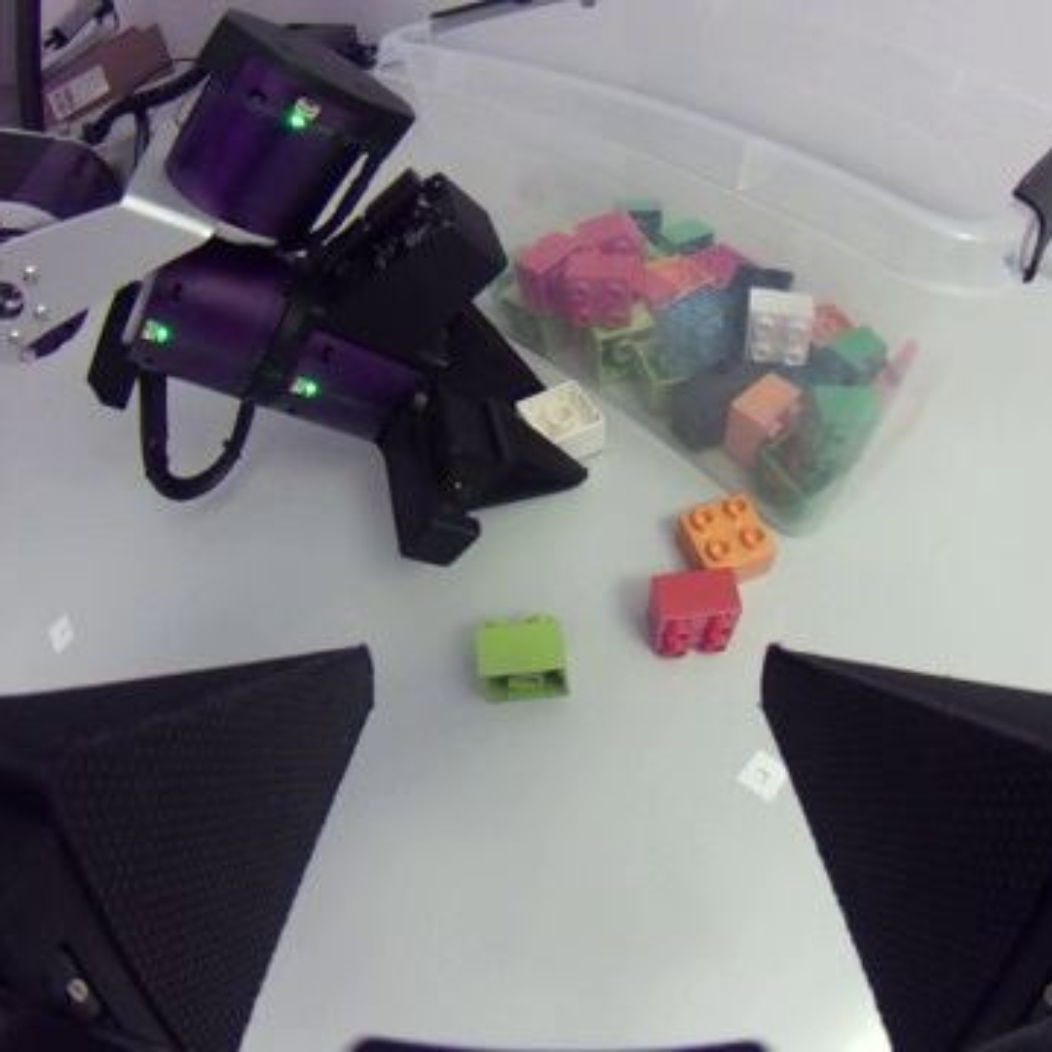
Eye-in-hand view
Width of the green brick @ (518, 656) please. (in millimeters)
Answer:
33 mm
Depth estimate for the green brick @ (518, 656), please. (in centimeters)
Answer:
22.9 cm
